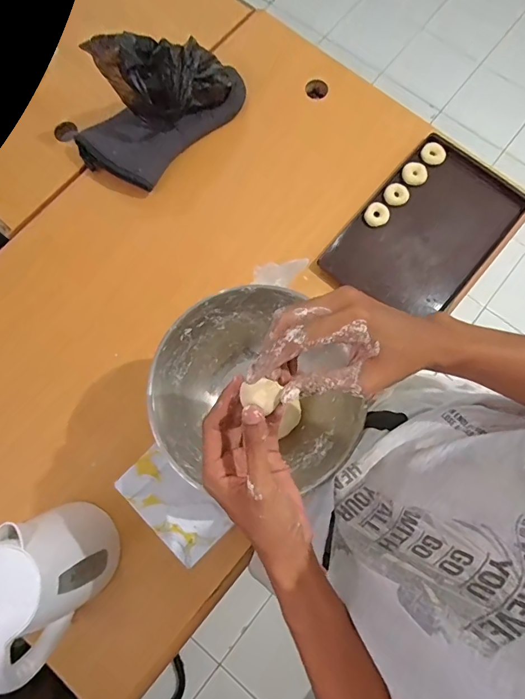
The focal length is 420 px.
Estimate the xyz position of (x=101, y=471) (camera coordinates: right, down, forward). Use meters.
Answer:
(-0.333, 0.251, 0.864)

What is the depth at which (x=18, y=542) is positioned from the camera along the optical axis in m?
0.522

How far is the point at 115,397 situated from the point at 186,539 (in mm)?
443

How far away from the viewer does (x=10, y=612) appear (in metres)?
0.492

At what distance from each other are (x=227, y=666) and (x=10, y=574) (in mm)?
1052

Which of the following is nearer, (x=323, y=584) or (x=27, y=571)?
(x=323, y=584)

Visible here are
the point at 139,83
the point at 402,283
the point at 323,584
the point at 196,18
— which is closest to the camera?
the point at 323,584

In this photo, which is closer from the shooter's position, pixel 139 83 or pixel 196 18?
pixel 139 83

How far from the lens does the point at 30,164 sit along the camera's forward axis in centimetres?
83.3

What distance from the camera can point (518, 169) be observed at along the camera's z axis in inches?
64.03

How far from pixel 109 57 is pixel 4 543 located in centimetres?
72.8

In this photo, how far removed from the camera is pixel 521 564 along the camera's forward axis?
24.5 centimetres

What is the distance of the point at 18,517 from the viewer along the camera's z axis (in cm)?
74.7

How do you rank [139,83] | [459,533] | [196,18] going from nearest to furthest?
[459,533], [139,83], [196,18]

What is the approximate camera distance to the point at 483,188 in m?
0.813

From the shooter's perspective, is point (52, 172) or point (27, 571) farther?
point (52, 172)

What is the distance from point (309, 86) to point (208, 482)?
2.801 feet

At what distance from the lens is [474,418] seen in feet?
1.335

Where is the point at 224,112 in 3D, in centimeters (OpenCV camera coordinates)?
(-7.2, -45.5, 80.2)

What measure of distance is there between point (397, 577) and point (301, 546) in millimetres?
81

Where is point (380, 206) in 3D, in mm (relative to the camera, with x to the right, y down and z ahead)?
(224, -274, 799)

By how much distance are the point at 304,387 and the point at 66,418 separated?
2.278 feet

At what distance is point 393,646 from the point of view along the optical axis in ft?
0.924
